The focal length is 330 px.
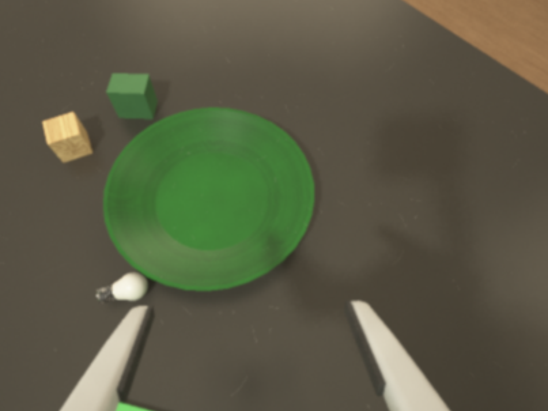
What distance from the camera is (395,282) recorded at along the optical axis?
0.882ft

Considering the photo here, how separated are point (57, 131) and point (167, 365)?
0.725ft

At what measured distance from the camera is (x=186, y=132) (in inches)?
12.09

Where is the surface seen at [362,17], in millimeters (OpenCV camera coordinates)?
(106, -230, 425)

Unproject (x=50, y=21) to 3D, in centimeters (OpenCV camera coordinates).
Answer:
(-27.7, -22.7, 39.4)

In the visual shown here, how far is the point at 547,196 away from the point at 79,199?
41.4 centimetres

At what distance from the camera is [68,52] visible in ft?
1.214

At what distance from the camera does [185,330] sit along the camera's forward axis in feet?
0.787

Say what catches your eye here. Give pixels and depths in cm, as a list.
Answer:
- plate (208,199): 28.8 cm
- bulb (124,289): 23.2 cm
- block (67,136): 28.1 cm

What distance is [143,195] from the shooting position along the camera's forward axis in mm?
280

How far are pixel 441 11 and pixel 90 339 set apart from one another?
7.019 feet

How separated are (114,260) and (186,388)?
113 millimetres

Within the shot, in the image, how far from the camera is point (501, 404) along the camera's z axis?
0.234 meters

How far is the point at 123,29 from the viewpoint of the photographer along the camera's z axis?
1.290 feet

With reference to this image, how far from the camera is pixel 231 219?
28.0 cm
